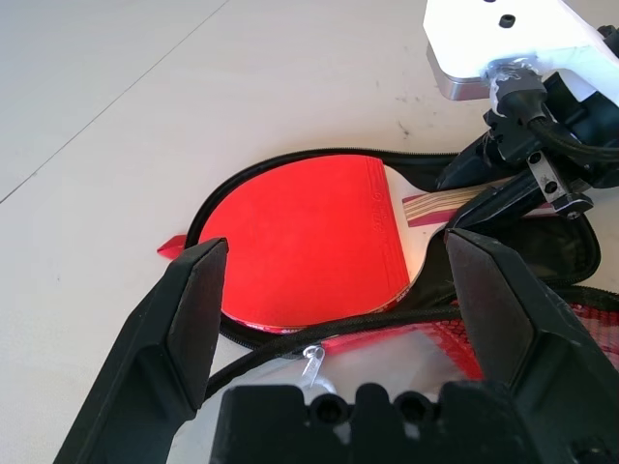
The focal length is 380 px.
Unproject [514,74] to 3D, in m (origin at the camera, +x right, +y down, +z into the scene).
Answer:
(0.079, -0.061, 0.146)

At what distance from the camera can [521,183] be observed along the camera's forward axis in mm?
212

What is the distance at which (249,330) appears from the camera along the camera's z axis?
0.237m

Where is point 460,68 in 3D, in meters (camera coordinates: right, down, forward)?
(0.062, -0.067, 0.155)

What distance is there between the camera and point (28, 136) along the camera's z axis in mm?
437

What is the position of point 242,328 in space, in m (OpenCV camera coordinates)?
(-0.042, 0.059, 0.239)

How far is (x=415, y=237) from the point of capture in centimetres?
25.2

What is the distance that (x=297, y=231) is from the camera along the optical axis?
0.270 metres

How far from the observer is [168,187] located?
0.346 m

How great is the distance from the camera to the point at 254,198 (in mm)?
295

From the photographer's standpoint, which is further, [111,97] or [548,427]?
[111,97]

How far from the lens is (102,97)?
1.530 feet

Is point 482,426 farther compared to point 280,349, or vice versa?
point 280,349

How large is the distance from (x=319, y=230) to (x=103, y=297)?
0.550ft

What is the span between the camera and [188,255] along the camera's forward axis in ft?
0.346

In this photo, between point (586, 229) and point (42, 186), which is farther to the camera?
point (42, 186)

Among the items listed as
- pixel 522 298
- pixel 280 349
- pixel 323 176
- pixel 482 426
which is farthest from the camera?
pixel 323 176

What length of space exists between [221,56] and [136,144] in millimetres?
170

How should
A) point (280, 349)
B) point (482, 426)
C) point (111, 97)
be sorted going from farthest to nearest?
point (111, 97), point (280, 349), point (482, 426)

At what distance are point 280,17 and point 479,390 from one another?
55.9 cm

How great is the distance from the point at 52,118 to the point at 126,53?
0.145m

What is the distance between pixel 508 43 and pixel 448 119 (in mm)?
199

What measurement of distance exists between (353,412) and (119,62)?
1.927ft
